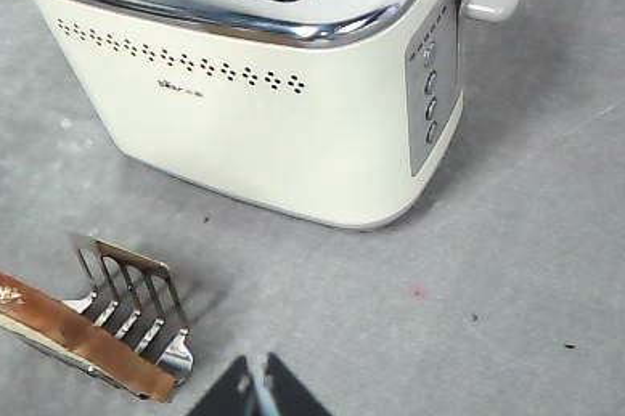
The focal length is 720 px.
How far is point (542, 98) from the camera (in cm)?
51.2
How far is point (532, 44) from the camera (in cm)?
54.3
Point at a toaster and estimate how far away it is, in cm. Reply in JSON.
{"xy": [253, 12], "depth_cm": 34.8}
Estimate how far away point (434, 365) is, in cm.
42.0
